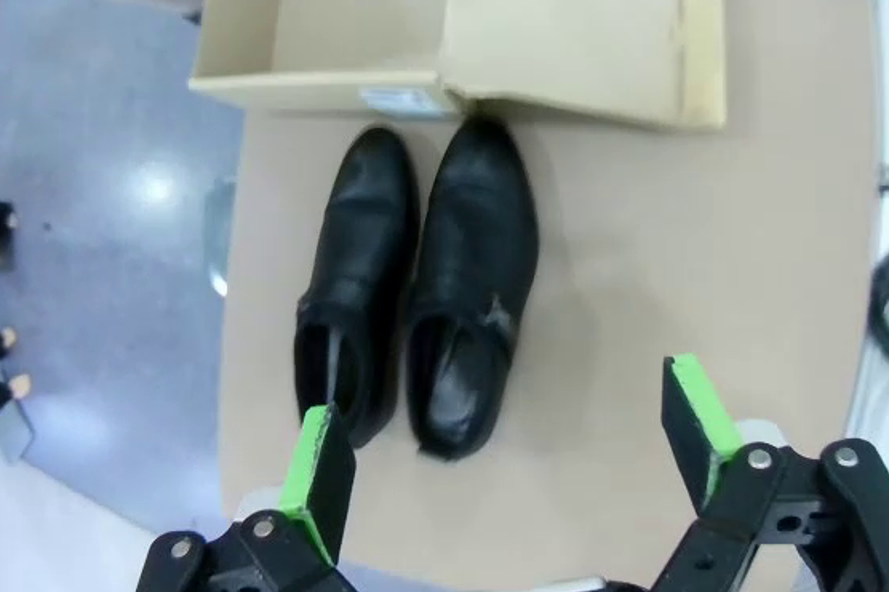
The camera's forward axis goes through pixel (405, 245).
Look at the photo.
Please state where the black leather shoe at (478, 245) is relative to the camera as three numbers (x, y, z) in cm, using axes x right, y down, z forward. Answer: (5.2, -0.1, 43.0)
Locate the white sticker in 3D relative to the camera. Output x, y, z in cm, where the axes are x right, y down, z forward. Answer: (-0.6, -11.2, 43.9)
